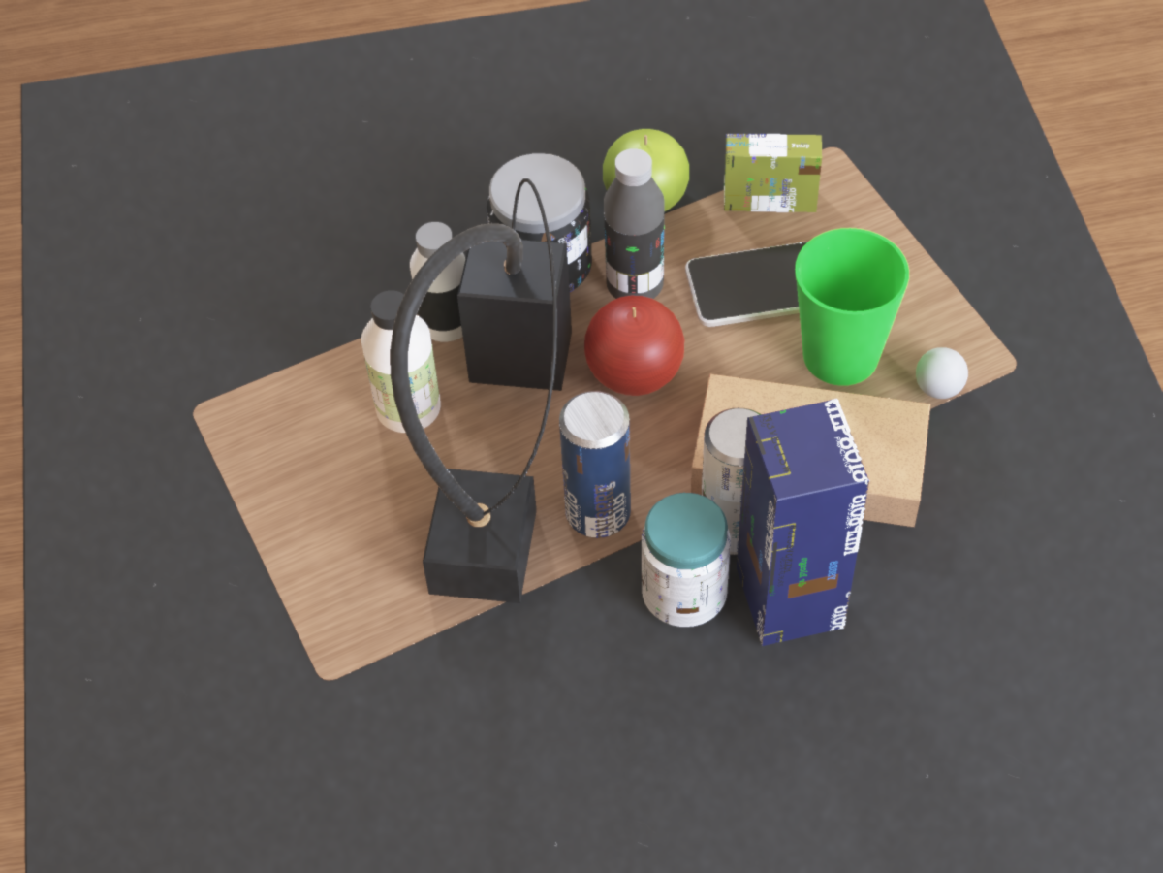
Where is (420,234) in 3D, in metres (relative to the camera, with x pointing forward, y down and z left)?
(1.526, -0.167, 0.134)

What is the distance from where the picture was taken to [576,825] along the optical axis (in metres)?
1.340

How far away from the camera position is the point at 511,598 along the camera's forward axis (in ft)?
4.731

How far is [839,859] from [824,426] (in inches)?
12.29

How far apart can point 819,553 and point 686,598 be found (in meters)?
0.120

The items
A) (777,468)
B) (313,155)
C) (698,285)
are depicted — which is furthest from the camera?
(313,155)

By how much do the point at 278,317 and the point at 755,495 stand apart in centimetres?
51.6

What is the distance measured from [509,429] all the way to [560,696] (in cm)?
25.4

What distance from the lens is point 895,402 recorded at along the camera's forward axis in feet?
4.924

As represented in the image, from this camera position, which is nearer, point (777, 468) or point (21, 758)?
point (777, 468)

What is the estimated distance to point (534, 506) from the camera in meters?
1.479

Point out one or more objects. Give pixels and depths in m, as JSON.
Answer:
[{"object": "ball", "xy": [941, 372], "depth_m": 1.518}, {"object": "can", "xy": [596, 464], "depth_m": 1.391}]

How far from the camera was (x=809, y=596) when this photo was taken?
1.373 meters

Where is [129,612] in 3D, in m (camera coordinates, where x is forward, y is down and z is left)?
(1.456, 0.139, 0.358)

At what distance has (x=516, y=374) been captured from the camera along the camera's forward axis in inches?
61.22

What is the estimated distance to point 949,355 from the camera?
1523 millimetres

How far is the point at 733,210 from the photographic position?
1.679 m

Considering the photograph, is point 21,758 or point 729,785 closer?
point 729,785
